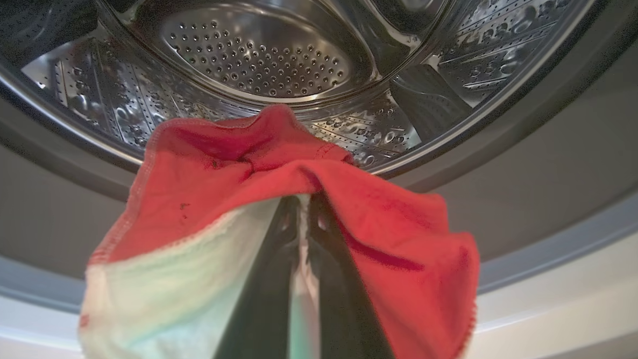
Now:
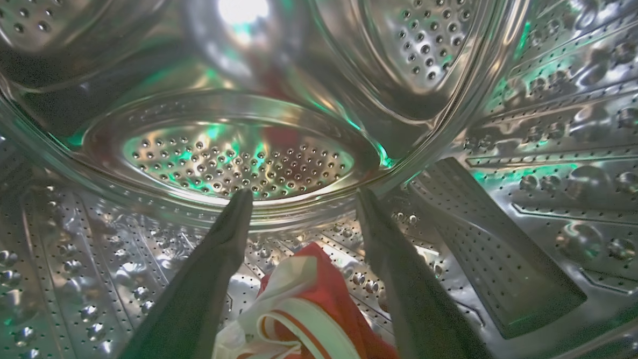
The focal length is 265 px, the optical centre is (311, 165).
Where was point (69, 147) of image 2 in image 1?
[122, 20]
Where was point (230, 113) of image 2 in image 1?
[254, 13]
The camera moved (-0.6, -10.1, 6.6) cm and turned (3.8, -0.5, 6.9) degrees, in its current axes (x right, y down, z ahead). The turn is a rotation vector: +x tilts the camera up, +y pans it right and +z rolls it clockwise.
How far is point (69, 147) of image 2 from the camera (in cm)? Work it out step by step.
Match in image 1: (122, 20)
Lens distortion: too large to triangulate
Depth ≈ 23.6 cm
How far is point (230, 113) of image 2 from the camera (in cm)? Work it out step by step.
Match in image 1: (254, 13)
Lens distortion: small
With the camera's turn undone = (254, 13) rotated by (-3.8, 0.5, -6.9) degrees = (242, 43)
Parallax in y = 43 - 113 = -70 px
Pixels from centre = 43 - 165 = -122 px
Depth = (focal length × move down - pixels from centre × move ahead) / parallax = (265 × (-10.1) - (-122) × 6.6) / (-70) = (-2676.5 - (-805.2)) / (-70) = -1871.3 / (-70) = 26.7 cm
